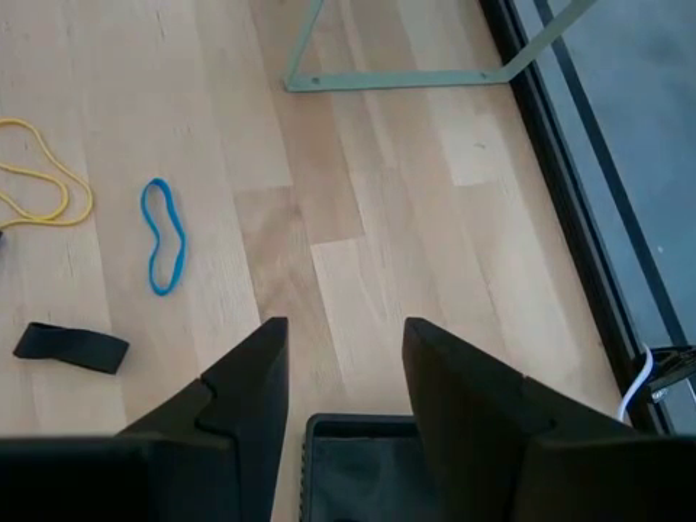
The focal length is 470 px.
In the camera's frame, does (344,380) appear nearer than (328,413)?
No

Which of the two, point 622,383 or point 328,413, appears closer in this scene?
point 328,413

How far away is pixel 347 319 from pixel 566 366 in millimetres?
195

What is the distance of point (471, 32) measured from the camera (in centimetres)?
46.5

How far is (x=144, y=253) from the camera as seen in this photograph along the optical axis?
29.9 cm

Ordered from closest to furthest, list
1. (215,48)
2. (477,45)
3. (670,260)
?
1. (215,48)
2. (477,45)
3. (670,260)

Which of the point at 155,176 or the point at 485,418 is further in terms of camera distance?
the point at 155,176

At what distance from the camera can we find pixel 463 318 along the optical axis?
378mm

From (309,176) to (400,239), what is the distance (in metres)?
0.087

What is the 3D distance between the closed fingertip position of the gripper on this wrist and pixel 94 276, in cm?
23.8

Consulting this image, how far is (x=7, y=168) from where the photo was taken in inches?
10.98

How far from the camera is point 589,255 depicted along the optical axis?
0.427m

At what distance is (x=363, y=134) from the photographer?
15.25 inches

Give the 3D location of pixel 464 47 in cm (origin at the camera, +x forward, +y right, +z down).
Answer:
(45.6, 11.0, -20.3)

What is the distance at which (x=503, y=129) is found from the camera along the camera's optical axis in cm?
44.7

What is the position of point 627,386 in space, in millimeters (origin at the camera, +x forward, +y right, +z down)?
(409, 231, 104)

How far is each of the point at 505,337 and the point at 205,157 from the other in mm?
271

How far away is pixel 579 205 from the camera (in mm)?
431

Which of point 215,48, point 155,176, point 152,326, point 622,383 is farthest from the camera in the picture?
point 622,383

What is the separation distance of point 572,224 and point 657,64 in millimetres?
2091

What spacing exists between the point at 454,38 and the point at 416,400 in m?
0.436

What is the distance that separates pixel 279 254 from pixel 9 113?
0.657 ft

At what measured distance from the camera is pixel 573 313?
0.421m

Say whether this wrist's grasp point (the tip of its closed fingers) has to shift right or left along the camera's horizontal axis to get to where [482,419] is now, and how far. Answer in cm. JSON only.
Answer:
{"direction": "right", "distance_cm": 1.9}

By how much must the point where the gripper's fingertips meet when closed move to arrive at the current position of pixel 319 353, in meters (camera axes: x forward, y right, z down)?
(0.217, -0.021, 0.046)

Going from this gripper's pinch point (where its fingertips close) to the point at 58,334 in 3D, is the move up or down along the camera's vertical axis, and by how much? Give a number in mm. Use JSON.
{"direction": "down", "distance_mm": 24}

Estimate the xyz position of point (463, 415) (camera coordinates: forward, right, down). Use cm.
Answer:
(7.8, 1.9, 2.5)
